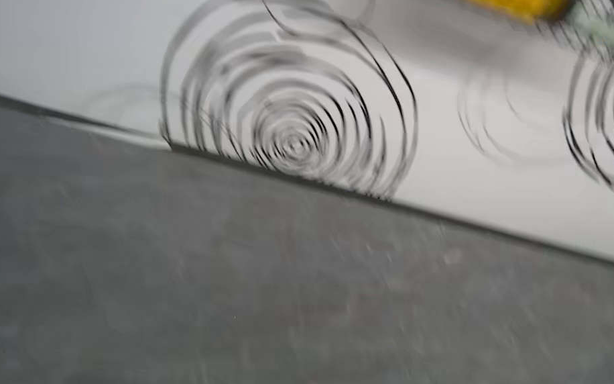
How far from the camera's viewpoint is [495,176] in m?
0.587

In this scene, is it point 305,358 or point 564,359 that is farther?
point 564,359

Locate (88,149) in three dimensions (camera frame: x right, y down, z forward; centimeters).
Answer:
(-22.9, -4.2, 53.1)

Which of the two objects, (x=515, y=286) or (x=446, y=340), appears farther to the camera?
(x=515, y=286)

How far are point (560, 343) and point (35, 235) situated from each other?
0.548 metres

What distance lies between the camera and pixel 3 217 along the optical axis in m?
0.450

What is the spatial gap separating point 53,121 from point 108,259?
0.190 m

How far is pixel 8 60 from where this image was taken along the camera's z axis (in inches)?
22.34

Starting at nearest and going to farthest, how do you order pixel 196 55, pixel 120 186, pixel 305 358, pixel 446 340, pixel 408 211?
pixel 305 358 < pixel 446 340 < pixel 120 186 < pixel 196 55 < pixel 408 211

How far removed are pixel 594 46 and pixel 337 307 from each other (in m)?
0.394

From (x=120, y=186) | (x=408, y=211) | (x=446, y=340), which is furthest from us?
(x=408, y=211)

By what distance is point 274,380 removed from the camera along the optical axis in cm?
39.4

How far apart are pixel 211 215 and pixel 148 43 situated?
198 millimetres

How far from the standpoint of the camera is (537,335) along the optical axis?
485 mm

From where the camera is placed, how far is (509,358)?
0.456 metres

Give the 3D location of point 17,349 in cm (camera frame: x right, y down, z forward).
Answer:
(-21.2, 11.1, 37.5)

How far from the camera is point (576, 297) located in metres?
0.542

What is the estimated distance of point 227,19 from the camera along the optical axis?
0.513 m

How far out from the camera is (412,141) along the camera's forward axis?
0.574 meters

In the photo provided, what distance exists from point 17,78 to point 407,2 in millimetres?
452

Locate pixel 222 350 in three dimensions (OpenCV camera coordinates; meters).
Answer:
(-0.069, 0.128, 0.403)

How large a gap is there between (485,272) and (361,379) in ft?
0.732

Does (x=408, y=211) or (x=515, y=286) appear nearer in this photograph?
(x=515, y=286)
